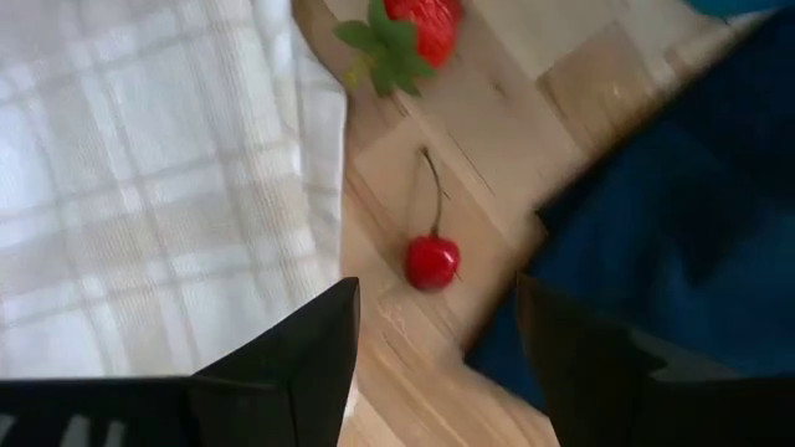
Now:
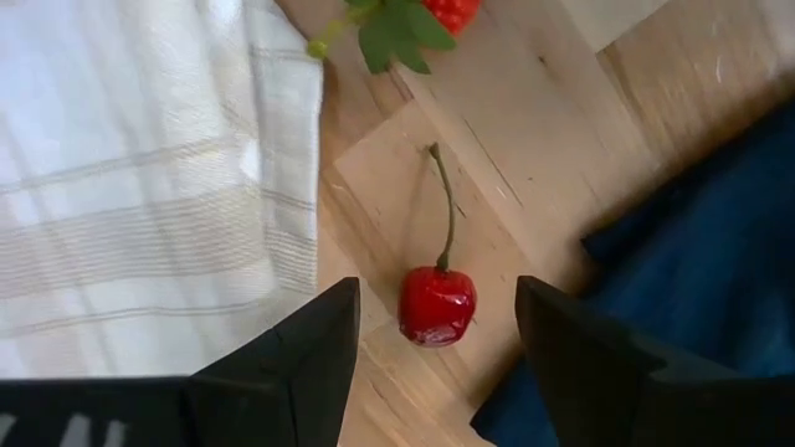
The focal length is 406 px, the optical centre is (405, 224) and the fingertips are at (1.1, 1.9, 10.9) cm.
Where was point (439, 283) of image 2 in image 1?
[433, 242]
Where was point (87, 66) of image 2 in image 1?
[191, 93]
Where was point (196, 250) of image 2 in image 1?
[260, 224]
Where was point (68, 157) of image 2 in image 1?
[170, 158]
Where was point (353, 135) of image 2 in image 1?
[366, 142]
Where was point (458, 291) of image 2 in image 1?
[447, 251]
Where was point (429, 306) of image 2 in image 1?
[427, 258]
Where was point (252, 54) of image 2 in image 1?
[298, 85]
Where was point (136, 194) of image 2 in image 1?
[219, 183]
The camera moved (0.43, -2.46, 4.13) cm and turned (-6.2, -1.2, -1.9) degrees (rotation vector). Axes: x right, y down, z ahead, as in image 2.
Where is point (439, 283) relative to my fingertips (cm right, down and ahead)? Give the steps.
Same point in image 1: (433, 242)
Lens distortion: small
Without the rotation = (433, 242) rotated by (6.2, 1.2, 1.9) degrees = (442, 199)
Disparity in y = 199 − 283 = -84 px
Pixels from centre = 199 − 224 = -25 px
Depth = (focal length × move down − pixels from centre × move ahead) / disparity = (406 × (-2.46) − (-25) × 4.13) / (-84) = (-998.76 − (-103.25)) / (-84) = -895.51 / (-84) = 10.7 cm
Right of the camera = (x − centre x) × depth / focal length = (439 − 405) × 10.7 / 406 = 0.9 cm
Down from the camera = (y − centre y) × depth / focal length = (283 − 224) × 10.7 / 406 = 1.6 cm
From the fingertips = (right, down, depth) − fingertips = (0.9, 1.6, 10.7) − (1.1, 1.9, 10.9) = (-0.2, -0.3, -0.2) cm
Between the fingers? yes
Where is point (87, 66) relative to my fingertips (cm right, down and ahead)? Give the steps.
Same point in image 1: (191, 93)
Lens distortion: small
Without the rotation = (191, 93) rotated by (6.2, 1.2, 1.9) degrees = (198, 37)
Disparity in x = 198 − 87 = 111 px
Pixels from centre = 198 − 405 = -207 px
Depth = (focal length × move right − pixels from centre × move ahead) / disparity = (406 × 0.43 − (-207) × 4.13) / 111 = (174.58 − (-854.91)) / 111 = 1029.49 / 111 = 9.3 cm
Right of the camera ≈ -7.4 cm
Down from the camera ≈ -3.7 cm
From the fingertips = (right, down, depth) − fingertips = (-7.4, -3.7, 9.3) − (1.1, 1.9, 10.9) = (-8.5, -5.6, -1.6) cm
Between the fingers? no
